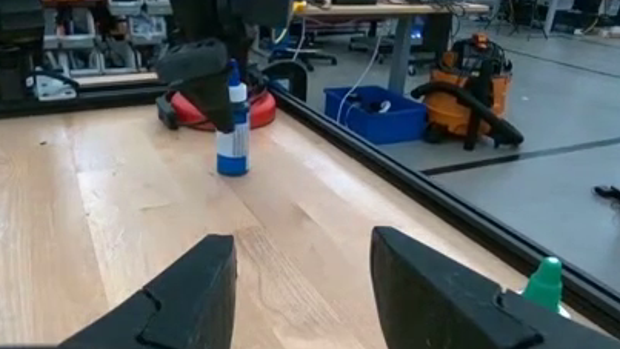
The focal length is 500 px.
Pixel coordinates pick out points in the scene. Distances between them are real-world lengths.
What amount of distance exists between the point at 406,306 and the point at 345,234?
352 mm

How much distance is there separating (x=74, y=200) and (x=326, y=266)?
0.246m

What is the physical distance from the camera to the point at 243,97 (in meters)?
0.497

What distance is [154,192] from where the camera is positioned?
475 millimetres

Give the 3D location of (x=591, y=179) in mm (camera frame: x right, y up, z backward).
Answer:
(1488, -22, -2821)

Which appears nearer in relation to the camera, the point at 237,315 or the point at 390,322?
the point at 390,322

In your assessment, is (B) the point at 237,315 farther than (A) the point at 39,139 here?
No

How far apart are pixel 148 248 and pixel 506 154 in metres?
2.947

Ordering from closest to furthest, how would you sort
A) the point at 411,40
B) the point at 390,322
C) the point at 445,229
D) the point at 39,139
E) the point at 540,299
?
the point at 390,322 → the point at 540,299 → the point at 445,229 → the point at 39,139 → the point at 411,40

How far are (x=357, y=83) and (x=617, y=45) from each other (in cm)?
378.8

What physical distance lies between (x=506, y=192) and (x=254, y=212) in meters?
2.365

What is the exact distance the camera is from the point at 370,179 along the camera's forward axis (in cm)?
54.2

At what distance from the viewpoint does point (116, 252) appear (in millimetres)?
382

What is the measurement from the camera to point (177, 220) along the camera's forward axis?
43.2cm

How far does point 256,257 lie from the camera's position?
1.299 feet

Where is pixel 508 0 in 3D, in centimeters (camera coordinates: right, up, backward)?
(203.6, 180.5, -533.9)

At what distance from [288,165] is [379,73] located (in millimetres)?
3283

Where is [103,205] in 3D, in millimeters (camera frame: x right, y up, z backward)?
(-192, -29, -447)

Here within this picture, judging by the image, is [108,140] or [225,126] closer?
[225,126]

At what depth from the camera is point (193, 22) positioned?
435 millimetres

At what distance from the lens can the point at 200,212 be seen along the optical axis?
449 millimetres

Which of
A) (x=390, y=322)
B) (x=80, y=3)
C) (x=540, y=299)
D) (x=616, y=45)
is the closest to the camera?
(x=390, y=322)

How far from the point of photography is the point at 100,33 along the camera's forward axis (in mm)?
2231
